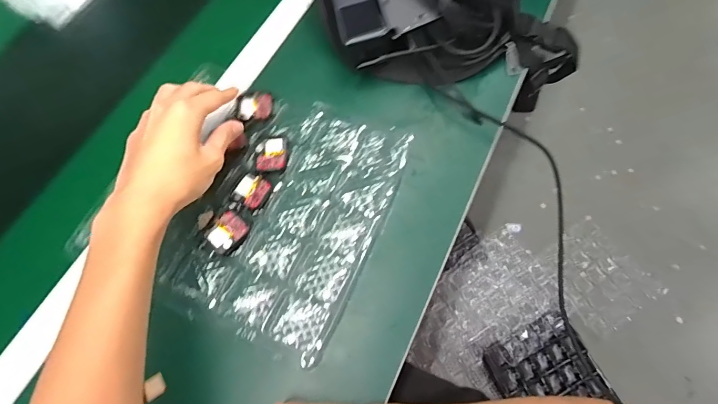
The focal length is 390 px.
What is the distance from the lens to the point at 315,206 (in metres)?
0.409

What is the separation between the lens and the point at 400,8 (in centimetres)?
44.1

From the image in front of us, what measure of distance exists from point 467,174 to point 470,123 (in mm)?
66

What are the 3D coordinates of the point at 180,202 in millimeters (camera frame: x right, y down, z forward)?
(-153, 1, 330)

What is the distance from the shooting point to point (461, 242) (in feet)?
3.614

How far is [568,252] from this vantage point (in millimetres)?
1088

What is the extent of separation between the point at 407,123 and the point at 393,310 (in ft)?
0.682

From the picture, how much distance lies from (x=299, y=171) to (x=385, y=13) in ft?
0.693

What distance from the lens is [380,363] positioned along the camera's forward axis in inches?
14.16

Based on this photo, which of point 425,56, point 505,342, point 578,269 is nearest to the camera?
point 425,56

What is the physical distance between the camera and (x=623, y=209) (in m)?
1.187

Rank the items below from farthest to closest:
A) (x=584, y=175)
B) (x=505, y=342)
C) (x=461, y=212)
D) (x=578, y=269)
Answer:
(x=584, y=175)
(x=578, y=269)
(x=505, y=342)
(x=461, y=212)

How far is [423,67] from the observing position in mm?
463

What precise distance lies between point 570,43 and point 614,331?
82.8cm

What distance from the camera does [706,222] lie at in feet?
3.386

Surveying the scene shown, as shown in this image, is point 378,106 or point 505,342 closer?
point 378,106

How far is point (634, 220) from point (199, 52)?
1.264m

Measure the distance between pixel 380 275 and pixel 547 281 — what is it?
0.825 meters

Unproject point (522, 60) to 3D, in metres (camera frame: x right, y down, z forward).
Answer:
(0.204, -0.176, 0.482)

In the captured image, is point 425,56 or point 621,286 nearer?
point 425,56

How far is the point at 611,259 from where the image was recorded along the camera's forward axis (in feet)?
3.482

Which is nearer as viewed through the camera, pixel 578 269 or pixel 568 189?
pixel 578 269

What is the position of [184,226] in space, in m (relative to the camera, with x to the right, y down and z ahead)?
(-0.182, 0.026, 0.403)
